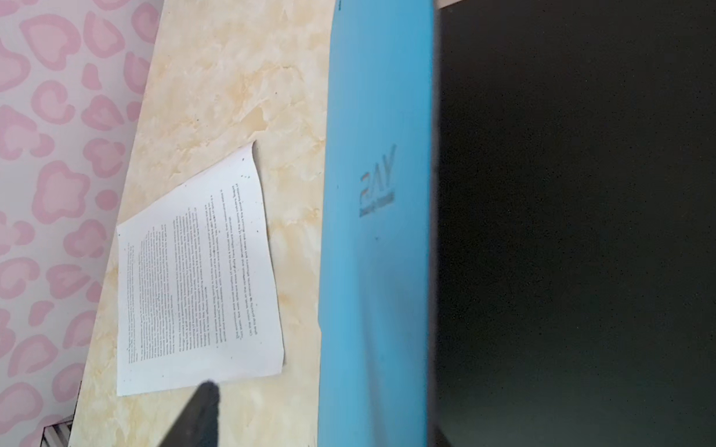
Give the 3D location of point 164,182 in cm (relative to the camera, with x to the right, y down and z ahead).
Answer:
(-24.9, -4.9, 46.6)

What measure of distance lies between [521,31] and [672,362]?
18.0cm

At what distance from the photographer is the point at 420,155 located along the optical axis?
76mm

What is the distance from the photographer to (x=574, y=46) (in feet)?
0.78

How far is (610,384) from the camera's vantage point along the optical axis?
0.725 ft

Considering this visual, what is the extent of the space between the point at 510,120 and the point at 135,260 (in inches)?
18.32

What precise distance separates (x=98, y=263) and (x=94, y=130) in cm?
20.6

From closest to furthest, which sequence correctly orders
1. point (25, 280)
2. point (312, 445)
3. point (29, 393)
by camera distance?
1. point (312, 445)
2. point (25, 280)
3. point (29, 393)

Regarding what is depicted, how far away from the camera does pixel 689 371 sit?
207 millimetres

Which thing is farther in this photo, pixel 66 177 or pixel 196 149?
pixel 66 177

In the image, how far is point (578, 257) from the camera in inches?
9.06

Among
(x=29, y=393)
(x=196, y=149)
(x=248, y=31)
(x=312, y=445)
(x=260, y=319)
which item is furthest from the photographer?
(x=29, y=393)

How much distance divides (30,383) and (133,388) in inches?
10.12

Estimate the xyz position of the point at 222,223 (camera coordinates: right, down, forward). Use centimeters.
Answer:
(-14.3, -0.1, 39.4)

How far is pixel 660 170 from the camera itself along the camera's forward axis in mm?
215

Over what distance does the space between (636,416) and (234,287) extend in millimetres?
296

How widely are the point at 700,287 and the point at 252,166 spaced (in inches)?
12.42

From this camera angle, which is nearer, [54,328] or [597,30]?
[597,30]

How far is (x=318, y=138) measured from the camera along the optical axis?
33.5 cm

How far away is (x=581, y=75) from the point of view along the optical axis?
0.23 m

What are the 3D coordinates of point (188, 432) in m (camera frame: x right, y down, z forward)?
(-0.033, 0.038, 0.076)

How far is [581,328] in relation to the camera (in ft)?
0.75

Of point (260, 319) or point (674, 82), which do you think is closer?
point (674, 82)
